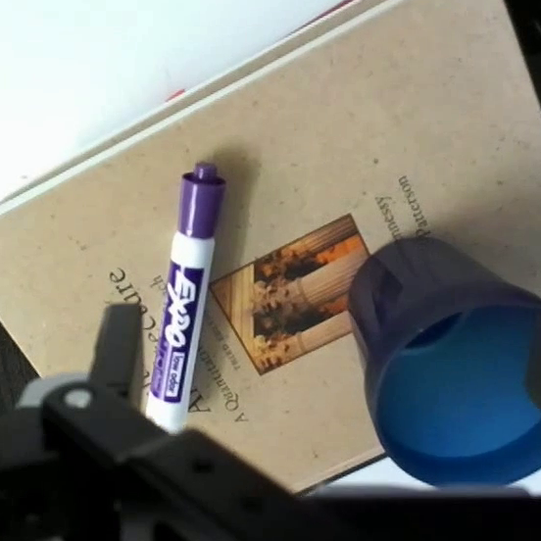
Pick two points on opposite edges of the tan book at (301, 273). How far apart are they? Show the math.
Physical size ≈ 15.9 cm
Edge pixels: (211, 90), (364, 399)
Size in pixels = sqrt((364 - 211)^2 + (399 - 90)^2) = 345 px
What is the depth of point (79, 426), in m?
0.11
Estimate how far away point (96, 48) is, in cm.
36.9
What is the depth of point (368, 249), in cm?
31.0
